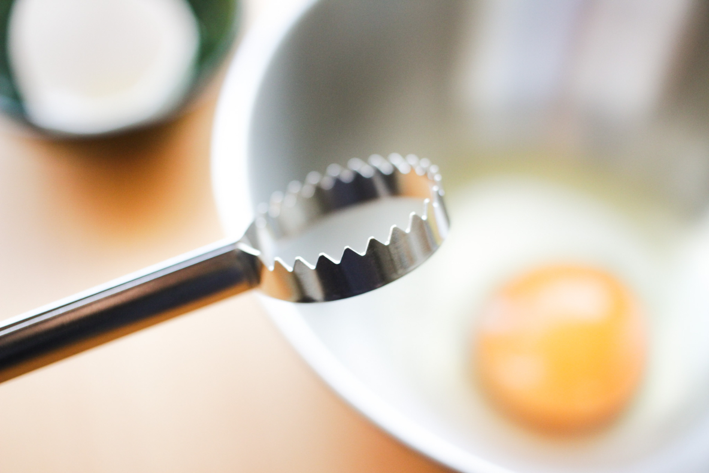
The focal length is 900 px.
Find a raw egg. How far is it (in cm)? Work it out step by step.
Position in the image: (561, 347)
Endpoints: (478, 371), (643, 323)
Size in pixels = √((643 - 478)² + (371 - 323)²) = 172 px
Real size ≈ 3.9 cm
Depth = focal length × real size / size in pixels = 900 × 3.9 / 172 = 20.4 cm
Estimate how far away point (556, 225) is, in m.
0.24
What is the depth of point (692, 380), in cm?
20.7
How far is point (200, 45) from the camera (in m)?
0.21
